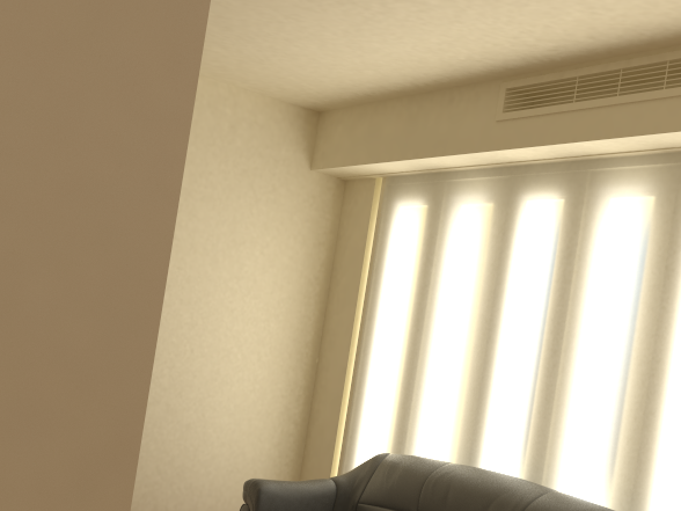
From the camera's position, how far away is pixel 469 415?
578 cm

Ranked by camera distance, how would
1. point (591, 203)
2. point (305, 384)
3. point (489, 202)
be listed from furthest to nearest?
point (305, 384)
point (489, 202)
point (591, 203)

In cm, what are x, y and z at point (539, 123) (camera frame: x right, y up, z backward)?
(101, 67, -537)

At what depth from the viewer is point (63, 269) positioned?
0.56 m

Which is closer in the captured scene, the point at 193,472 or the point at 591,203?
the point at 591,203

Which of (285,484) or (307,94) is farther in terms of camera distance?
(307,94)

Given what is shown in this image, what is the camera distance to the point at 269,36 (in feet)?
18.0

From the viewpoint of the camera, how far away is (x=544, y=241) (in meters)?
5.57

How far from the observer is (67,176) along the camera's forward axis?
558 mm

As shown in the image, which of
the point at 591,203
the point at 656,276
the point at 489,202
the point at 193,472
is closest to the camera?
the point at 656,276

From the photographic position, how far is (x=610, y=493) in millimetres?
4920

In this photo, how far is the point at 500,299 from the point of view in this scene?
575 centimetres

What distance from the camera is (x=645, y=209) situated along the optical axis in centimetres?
508

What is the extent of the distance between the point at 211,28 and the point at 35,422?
514 cm

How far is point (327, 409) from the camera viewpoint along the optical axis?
690 cm

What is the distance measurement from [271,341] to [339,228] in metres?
0.93

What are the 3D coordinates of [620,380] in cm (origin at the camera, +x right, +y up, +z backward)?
(135, -61, -501)

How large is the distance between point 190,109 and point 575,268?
494 cm

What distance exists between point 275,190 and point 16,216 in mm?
6348

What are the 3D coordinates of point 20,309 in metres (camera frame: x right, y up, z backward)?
(-0.17, -0.03, -0.54)

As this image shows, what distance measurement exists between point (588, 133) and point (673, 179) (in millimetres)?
449

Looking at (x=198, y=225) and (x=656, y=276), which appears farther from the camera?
(x=198, y=225)

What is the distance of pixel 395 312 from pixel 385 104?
129 cm
